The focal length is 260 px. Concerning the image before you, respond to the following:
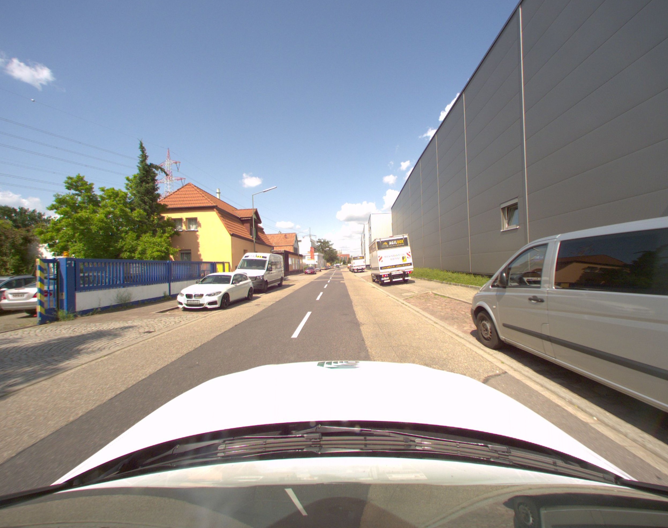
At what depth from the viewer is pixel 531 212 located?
955 cm

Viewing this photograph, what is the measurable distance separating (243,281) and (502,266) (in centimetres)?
1079

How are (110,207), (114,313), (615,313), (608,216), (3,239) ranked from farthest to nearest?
(3,239) > (110,207) > (114,313) > (608,216) > (615,313)

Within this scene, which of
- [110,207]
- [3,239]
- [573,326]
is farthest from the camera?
[3,239]

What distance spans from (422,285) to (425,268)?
791 cm

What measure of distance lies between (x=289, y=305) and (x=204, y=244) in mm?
13295

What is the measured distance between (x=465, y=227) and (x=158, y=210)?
2002cm

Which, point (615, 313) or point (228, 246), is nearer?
point (615, 313)

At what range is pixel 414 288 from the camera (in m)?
14.5

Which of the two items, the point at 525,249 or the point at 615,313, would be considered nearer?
the point at 615,313

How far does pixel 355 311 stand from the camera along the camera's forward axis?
8569 mm

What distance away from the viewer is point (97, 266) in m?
9.26

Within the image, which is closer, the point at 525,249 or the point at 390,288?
the point at 525,249

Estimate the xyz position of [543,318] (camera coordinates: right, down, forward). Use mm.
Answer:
(2620, 666, 3242)

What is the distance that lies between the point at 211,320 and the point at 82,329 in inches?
126

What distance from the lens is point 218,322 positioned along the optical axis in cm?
765

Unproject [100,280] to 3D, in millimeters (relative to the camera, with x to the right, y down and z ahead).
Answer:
(-8396, 577, 9364)

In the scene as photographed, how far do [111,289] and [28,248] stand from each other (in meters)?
14.2

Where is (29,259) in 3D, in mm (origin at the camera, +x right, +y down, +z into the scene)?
(-21101, -332, 18042)

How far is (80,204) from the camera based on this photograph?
16475 mm

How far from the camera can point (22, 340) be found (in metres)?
5.95

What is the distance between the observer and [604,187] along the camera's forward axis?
6.66 metres

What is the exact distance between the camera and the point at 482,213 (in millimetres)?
13296
